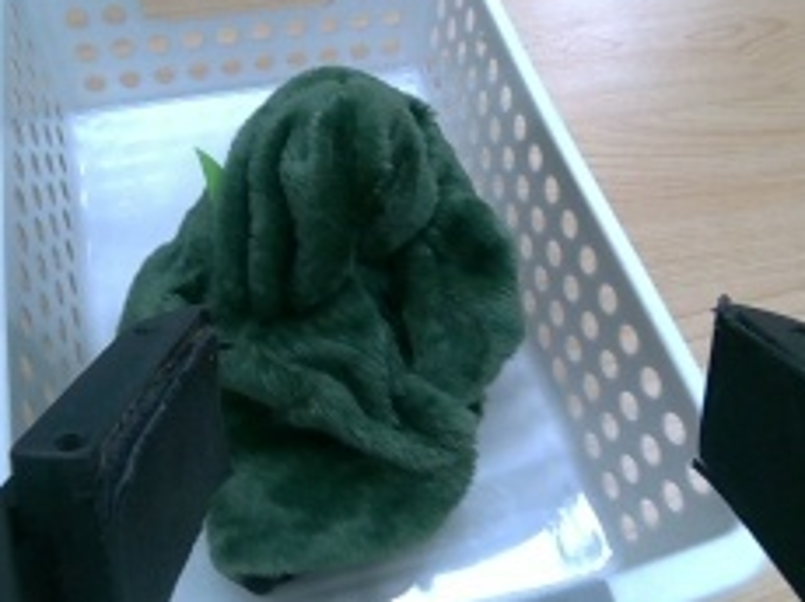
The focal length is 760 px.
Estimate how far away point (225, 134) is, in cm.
32.2
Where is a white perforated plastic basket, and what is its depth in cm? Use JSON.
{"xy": [589, 540], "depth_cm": 24.6}
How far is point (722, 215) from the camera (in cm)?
32.6
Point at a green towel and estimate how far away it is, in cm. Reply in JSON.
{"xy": [341, 250], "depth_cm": 19.5}
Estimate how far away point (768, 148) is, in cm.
34.9
